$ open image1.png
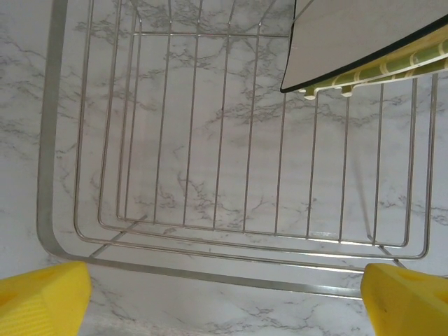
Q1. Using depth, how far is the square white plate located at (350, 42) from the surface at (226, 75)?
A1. 13.8 centimeters

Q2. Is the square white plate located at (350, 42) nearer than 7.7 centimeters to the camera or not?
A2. no

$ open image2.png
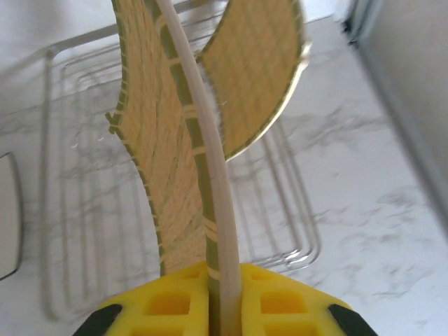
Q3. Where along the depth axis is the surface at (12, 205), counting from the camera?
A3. 47.9 centimeters

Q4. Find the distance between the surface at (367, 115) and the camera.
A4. 43.1 centimeters

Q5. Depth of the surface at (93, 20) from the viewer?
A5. 41.2 centimeters

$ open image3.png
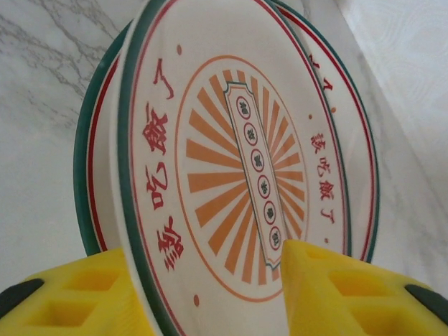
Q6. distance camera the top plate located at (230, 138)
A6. 14.5 centimeters

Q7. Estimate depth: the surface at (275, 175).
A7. 16.6 centimeters

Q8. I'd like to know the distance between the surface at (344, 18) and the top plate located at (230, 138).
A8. 20.0 centimeters

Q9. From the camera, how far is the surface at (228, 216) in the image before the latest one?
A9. 7.1 centimeters

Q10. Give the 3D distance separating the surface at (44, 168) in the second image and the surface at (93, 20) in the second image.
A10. 27.0 centimeters

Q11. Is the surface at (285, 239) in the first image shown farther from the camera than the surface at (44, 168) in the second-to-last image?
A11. no

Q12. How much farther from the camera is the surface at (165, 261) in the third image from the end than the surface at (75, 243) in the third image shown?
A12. 18.0 centimeters

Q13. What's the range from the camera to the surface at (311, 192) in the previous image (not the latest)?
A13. 40.6 centimeters

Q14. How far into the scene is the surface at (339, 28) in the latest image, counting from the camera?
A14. 25.3 centimeters

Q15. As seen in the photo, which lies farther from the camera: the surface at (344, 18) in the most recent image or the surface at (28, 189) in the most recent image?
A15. the surface at (344, 18) in the most recent image

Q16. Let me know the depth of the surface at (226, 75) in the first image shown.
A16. 29.9 centimeters

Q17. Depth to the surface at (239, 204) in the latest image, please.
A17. 14.4 centimeters

